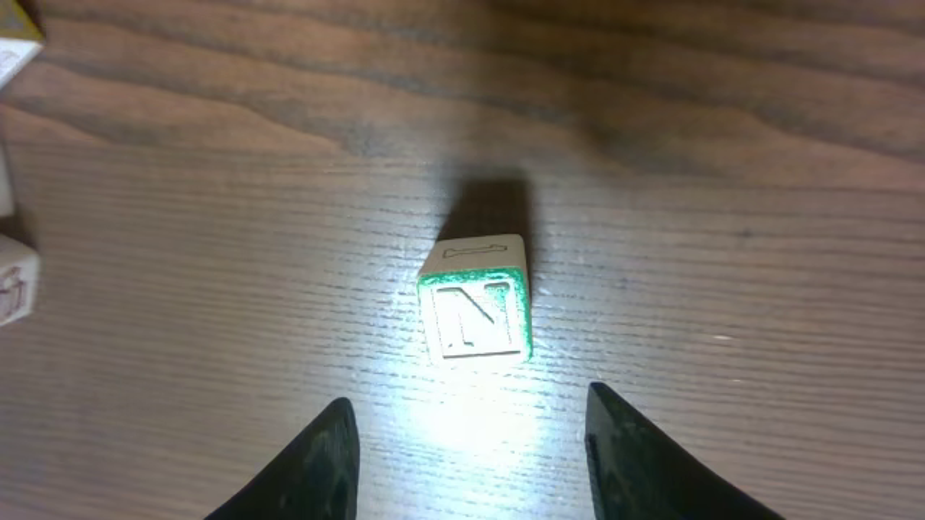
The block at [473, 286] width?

Close to 1.2 in.

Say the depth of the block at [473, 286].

It's about 5.0 in away.

